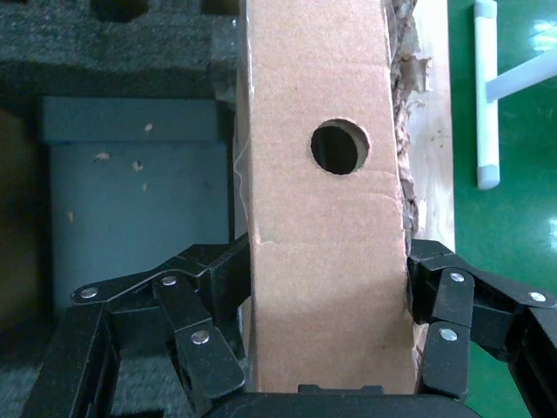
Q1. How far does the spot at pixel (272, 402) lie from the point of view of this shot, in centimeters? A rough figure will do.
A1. Approx. 7 cm.

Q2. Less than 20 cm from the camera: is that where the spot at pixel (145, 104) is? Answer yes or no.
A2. No.

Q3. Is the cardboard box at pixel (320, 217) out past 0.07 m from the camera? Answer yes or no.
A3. Yes.

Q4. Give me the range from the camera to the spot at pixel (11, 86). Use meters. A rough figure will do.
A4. Approx. 0.32 m.

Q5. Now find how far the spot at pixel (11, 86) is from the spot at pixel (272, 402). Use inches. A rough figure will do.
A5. Approx. 14 in.

